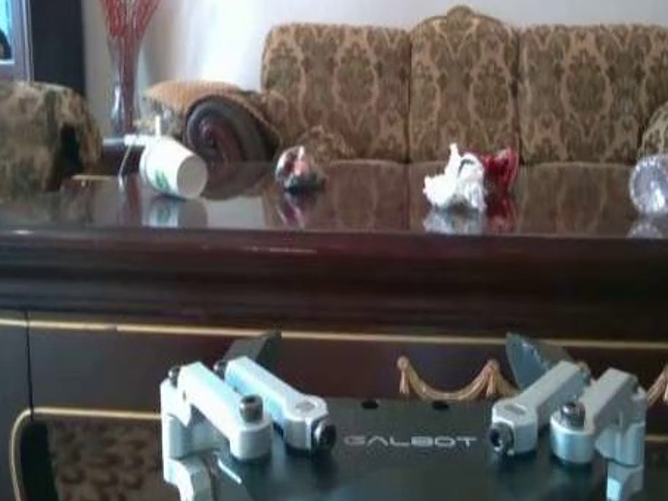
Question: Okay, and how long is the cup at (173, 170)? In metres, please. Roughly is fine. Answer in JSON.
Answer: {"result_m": 0.11}

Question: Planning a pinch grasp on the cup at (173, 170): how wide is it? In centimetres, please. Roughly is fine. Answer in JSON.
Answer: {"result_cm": 8}

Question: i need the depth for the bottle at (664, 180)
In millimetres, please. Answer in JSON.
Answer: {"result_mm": 640}

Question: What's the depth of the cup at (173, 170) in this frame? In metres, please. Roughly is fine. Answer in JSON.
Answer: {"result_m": 0.75}

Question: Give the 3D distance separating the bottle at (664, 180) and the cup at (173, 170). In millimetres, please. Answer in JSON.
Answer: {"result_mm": 711}

